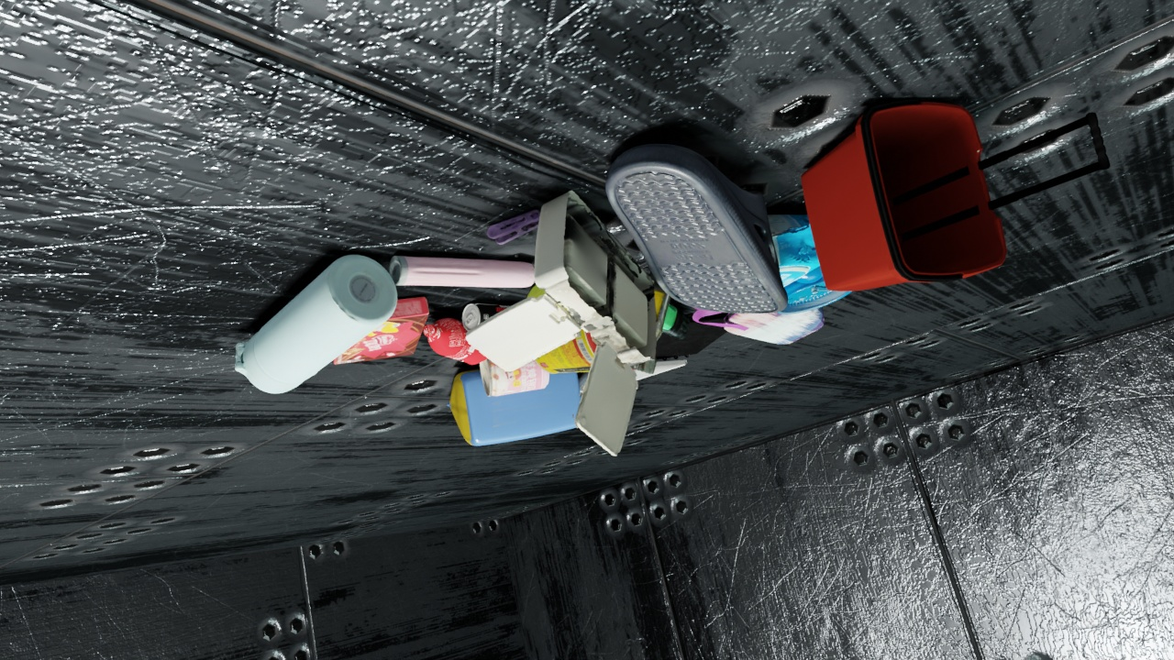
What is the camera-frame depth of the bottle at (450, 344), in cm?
92.4
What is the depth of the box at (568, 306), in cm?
70.4
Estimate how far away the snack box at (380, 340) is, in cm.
87.9
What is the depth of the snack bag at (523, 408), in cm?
118.8
